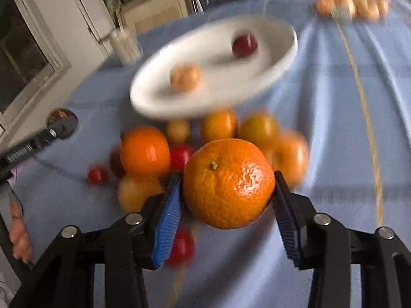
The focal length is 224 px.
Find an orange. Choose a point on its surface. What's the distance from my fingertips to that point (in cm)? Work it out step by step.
Where the fingertips would meet: at (228, 182), depth ≈ 12.9 cm
Orange: at (228, 182), depth ≈ 9.5 cm
Ahead = object depth - fingertip depth = 9.5 - 12.9 = -3.4 cm
Right of the fingertips ≈ 0.0 cm
Down from the fingertips ≈ -1.0 cm
Total distance = √(ahead² + right² + down²) = √((-3.4)² + 0.0² + (-1.0)²) = 3.5 cm
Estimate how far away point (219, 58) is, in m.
0.354
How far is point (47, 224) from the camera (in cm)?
21.7
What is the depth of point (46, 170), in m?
0.309
